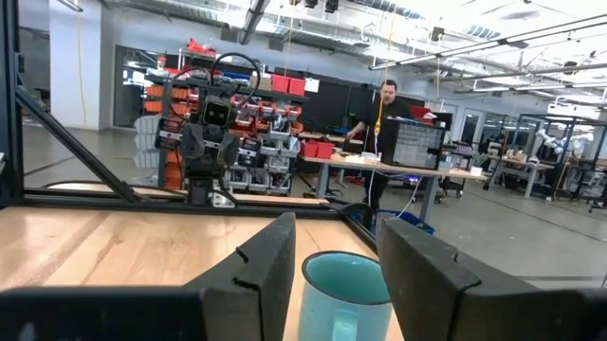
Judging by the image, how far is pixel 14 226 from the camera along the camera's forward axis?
532 mm

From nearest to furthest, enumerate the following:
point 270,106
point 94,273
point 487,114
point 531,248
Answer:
point 94,273, point 270,106, point 531,248, point 487,114

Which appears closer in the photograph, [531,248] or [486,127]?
[531,248]

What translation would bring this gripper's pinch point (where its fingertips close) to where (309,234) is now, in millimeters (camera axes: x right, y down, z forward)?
(0, 120, 579)

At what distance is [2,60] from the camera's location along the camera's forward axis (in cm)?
54.7

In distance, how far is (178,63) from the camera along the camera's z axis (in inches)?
116.37

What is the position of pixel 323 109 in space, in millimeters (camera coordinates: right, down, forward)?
(280, -922, 4481)

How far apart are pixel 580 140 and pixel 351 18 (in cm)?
430.3

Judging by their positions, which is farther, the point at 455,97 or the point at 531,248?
the point at 455,97

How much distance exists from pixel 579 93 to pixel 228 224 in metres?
6.779

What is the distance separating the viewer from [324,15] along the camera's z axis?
177.21 inches

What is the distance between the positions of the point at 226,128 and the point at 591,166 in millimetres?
6528

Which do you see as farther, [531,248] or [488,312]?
[531,248]

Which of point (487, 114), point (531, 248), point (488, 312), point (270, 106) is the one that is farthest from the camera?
point (487, 114)

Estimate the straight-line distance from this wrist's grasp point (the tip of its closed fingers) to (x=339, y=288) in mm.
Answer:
307

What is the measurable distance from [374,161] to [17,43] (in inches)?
90.86

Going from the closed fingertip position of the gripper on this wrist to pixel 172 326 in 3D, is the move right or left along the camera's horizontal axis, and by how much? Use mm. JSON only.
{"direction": "left", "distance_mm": 26}

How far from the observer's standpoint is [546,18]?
4070mm

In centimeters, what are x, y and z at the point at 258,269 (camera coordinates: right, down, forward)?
(-1.0, 2.0, 6.4)

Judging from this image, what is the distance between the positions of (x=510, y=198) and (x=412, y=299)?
6.206m

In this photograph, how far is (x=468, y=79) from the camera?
5266 millimetres

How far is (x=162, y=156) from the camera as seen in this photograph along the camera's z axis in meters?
2.428

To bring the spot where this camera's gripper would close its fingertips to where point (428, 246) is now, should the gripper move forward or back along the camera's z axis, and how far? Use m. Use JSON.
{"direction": "back", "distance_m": 0.033}

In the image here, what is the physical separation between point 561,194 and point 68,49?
27.424ft

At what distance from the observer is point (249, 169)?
90.80 inches

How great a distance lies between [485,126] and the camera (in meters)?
5.472

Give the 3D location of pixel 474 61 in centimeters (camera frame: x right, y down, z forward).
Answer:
(279.2, -183.3, 499.7)
